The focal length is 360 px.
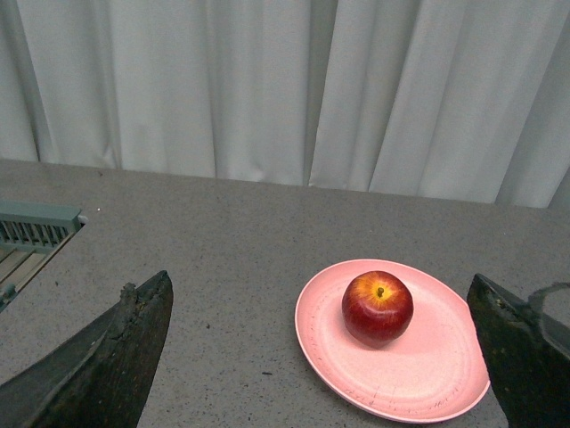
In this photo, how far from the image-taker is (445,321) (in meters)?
0.455

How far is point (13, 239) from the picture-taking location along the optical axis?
25.53 inches

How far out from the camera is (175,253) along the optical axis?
1.810 feet

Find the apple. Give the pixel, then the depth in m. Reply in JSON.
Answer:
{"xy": [376, 308], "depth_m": 0.385}

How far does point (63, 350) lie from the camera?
2.66 inches

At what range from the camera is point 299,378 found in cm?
38.3

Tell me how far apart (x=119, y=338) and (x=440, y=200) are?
77.3 centimetres

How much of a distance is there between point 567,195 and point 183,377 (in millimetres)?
822

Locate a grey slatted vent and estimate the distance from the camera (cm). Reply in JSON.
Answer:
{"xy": [31, 232], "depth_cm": 63.6}

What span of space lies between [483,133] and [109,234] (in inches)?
27.47

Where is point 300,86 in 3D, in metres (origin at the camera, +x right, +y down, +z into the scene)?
(0.029, -0.242, 0.649)

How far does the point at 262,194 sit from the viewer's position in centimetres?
72.4

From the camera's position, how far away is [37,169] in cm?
76.3

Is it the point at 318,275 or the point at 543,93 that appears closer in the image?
the point at 318,275

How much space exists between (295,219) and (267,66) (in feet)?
0.918

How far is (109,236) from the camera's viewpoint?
22.87 inches

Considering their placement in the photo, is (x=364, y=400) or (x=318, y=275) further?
(x=318, y=275)

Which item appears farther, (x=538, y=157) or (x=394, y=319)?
(x=538, y=157)

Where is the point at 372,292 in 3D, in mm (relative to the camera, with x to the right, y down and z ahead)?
(99, 81, 398)
